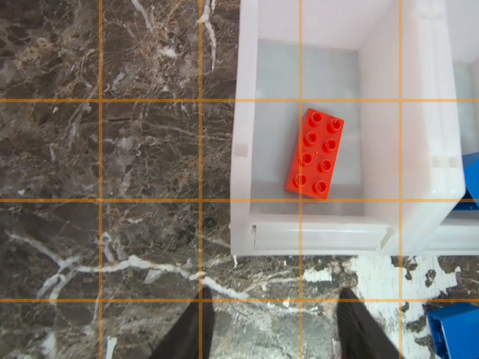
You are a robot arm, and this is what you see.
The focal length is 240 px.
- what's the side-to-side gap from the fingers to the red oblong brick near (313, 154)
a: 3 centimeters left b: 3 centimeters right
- b
